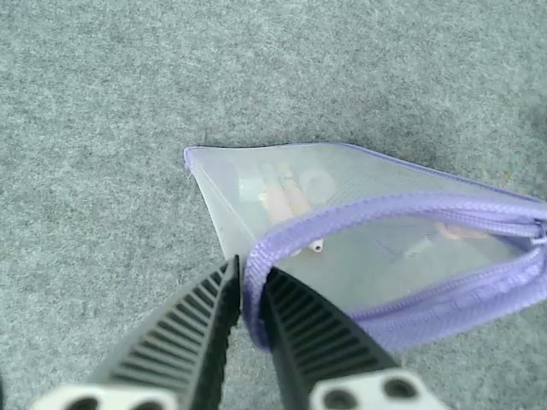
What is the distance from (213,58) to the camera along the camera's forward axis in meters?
0.28

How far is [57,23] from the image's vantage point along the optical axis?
0.890 ft

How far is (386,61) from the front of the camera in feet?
0.96

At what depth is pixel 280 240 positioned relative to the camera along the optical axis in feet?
0.38

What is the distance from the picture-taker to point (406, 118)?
0.30 metres

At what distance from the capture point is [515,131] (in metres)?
0.31

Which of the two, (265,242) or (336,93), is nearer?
(265,242)

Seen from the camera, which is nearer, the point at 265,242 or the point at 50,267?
the point at 265,242

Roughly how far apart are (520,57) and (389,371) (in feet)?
1.05

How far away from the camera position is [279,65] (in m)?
0.29

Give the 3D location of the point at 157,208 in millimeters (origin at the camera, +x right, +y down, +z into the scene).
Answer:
(-77, 5, 275)

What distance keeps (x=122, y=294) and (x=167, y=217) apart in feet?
0.20

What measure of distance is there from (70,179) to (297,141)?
0.16 metres

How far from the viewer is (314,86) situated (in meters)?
0.29

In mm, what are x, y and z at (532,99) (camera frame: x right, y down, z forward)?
(212, -81, 309)

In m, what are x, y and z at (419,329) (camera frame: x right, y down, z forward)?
(0.060, 0.050, 0.152)

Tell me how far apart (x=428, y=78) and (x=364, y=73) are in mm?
50

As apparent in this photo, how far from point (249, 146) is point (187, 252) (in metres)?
0.09

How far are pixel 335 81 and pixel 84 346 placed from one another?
0.859ft

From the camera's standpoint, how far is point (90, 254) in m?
0.27
